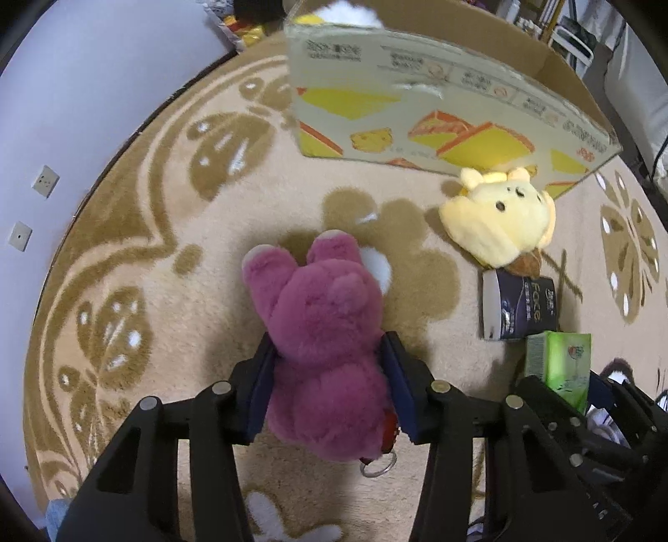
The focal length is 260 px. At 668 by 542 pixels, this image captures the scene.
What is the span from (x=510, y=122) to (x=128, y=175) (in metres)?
0.32

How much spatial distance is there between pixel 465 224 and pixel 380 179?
0.231ft

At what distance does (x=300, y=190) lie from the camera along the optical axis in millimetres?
171

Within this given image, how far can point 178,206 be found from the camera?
180 mm

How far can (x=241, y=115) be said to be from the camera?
0.20 m

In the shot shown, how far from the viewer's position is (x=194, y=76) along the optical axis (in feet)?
2.46

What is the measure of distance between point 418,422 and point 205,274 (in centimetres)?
14.2

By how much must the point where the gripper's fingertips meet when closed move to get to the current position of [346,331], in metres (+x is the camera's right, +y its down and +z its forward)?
(0.006, -0.012, -0.034)

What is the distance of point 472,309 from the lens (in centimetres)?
15.1

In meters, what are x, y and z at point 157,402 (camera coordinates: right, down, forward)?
(-0.056, 0.042, 0.062)

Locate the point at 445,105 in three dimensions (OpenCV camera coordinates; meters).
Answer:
(0.064, -0.093, 0.112)

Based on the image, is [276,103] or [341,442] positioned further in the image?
[276,103]

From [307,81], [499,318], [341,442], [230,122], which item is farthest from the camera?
[230,122]

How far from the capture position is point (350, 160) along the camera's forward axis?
0.589 ft

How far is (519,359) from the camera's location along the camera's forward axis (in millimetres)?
141

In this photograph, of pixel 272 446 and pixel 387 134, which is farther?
pixel 387 134

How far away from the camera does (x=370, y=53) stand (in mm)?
86

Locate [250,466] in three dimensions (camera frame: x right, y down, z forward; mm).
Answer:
(-49, 121, 121)

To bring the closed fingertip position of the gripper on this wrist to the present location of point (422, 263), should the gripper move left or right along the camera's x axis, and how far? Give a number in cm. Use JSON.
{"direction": "right", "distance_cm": 5.9}

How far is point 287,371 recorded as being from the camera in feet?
0.32

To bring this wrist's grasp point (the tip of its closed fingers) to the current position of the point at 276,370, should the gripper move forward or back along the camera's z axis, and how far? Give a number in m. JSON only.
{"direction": "back", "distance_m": 0.031}

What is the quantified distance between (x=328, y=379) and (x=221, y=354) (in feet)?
0.26

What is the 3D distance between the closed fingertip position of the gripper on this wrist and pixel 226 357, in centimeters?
6.3

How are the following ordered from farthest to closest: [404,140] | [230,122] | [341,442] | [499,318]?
[230,122] > [404,140] > [499,318] > [341,442]

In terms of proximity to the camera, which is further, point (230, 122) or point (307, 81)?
point (230, 122)

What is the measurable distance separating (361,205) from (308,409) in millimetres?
130

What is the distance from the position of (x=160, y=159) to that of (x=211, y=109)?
0.08 metres
